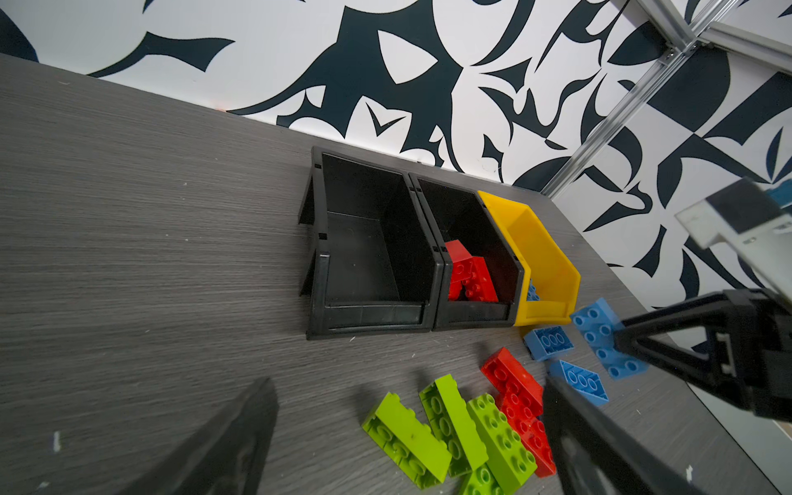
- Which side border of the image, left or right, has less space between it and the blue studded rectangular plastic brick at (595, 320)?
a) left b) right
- b) right
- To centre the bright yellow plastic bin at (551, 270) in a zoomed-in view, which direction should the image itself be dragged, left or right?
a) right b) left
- b) left
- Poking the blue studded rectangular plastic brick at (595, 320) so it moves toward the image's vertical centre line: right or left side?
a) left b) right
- b) right
